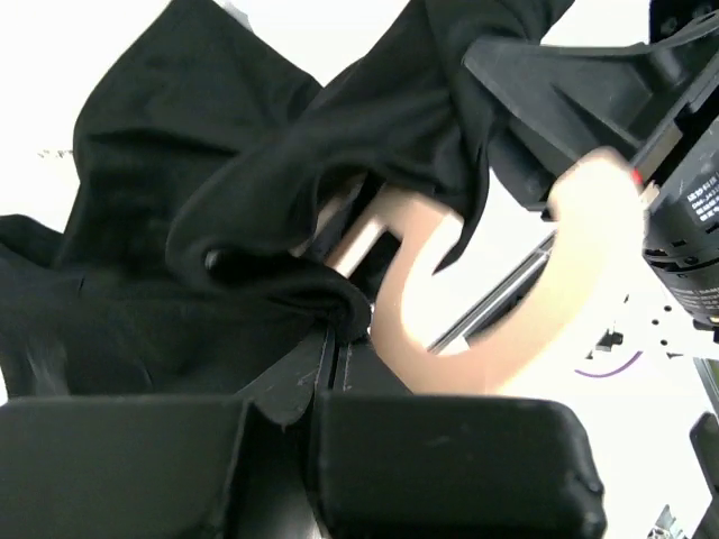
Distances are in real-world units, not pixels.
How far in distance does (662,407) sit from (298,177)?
85.8 centimetres

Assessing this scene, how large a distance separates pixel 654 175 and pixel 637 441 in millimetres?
712

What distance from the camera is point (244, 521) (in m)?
0.04

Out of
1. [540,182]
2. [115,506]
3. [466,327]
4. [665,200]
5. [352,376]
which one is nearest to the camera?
[115,506]

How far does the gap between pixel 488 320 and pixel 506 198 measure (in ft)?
0.58

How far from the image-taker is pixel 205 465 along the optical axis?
3.3 centimetres

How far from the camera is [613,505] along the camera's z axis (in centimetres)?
69.3

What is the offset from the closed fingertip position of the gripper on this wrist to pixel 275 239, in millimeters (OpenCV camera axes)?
(-24, -29, 7)

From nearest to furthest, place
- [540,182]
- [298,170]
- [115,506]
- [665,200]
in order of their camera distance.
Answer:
[115,506] < [298,170] < [665,200] < [540,182]

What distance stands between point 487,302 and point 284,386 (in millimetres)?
552

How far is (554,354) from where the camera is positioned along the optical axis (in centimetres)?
10.8

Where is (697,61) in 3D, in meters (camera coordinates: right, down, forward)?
(0.141, -0.089, 0.183)

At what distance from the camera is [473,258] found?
59.7 cm

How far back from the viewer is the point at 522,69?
0.17 metres

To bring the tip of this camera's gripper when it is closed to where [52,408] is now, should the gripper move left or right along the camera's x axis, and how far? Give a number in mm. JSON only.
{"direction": "left", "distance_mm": 18}

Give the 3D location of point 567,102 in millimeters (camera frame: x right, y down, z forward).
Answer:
(86, -70, 180)

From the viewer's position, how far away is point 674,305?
44.5 cm

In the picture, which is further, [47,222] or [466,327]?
[466,327]

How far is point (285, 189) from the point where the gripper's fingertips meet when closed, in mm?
51

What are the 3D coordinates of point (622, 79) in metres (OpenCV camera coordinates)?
(0.112, -0.082, 0.185)

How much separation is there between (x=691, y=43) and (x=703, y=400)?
0.88 m

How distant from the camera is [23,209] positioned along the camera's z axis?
381mm

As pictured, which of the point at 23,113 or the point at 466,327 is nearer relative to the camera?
the point at 23,113

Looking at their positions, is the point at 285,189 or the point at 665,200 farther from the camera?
the point at 665,200

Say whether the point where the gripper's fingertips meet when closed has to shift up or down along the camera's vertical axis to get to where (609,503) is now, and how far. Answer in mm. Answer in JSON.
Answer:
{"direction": "down", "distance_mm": 346}

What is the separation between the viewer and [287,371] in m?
0.09

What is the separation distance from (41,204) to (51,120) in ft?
0.25
